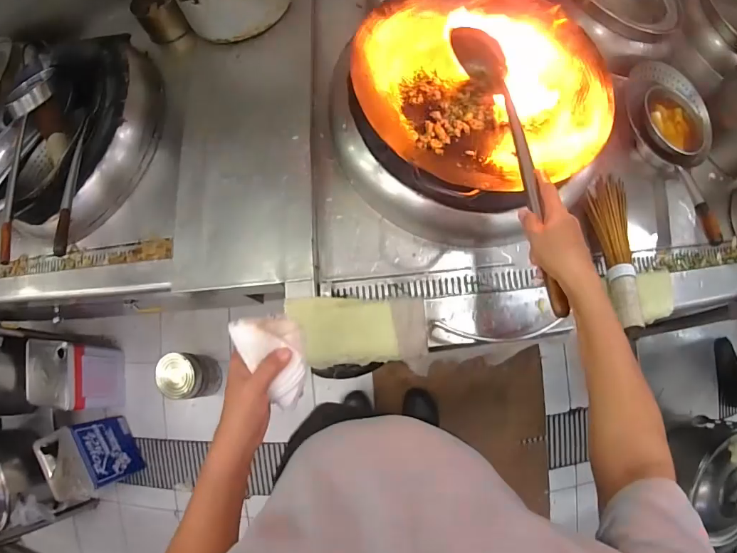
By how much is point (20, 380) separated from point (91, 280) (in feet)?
3.074

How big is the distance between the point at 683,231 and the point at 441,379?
0.971 m

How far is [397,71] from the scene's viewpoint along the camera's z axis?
70.8 centimetres

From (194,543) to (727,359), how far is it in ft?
6.475

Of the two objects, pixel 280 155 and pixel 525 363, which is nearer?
pixel 280 155

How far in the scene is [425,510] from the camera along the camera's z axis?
29.4 centimetres

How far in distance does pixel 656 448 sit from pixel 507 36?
68.9 centimetres

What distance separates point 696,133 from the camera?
751 mm

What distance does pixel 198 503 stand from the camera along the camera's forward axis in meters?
0.402

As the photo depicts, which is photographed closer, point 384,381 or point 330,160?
point 330,160

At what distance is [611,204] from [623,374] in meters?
0.454

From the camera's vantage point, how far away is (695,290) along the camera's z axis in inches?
27.52

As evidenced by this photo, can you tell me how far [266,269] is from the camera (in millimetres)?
749

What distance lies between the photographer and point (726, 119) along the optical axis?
718 millimetres

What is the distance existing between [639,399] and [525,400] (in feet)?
3.866

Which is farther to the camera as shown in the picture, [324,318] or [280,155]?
[280,155]

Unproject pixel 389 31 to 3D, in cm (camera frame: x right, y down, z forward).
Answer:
(3.4, -43.4, 68.9)

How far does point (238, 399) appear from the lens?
441 millimetres

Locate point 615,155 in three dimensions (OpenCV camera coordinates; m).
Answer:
(0.560, -0.271, 0.853)

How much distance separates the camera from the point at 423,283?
79.9cm

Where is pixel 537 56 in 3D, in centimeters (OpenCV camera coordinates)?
(30.5, -39.6, 67.7)
